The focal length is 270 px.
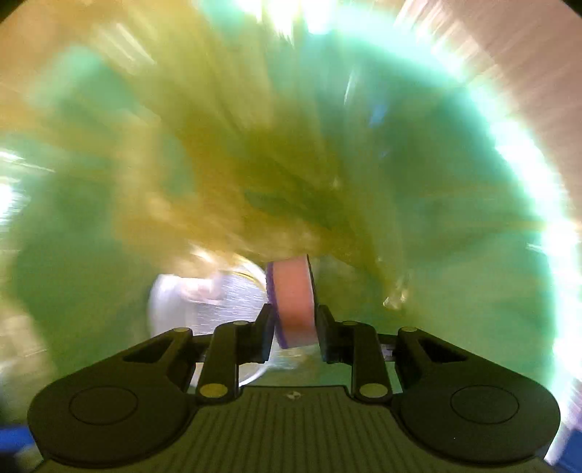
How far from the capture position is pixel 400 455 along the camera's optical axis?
36mm

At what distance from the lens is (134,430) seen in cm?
3.8

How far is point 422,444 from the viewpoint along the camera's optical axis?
0.037m

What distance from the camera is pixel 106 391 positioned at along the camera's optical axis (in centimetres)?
4.7

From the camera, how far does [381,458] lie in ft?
0.117

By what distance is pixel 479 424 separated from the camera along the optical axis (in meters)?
0.037

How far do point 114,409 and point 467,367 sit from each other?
0.087 m

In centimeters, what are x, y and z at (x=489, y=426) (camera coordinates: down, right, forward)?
(3.8, 4.1, 3.6)

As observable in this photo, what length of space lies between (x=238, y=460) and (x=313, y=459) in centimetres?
1.3

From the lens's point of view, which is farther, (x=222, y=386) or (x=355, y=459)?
(x=222, y=386)

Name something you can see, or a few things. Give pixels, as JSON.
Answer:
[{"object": "cup", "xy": [204, 306]}]

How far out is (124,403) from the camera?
4.5 centimetres

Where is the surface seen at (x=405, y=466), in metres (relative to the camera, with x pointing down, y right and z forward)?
(0.039, 0.020, 0.033)

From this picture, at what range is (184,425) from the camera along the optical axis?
4.4 cm

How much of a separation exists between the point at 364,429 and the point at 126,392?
0.054 metres
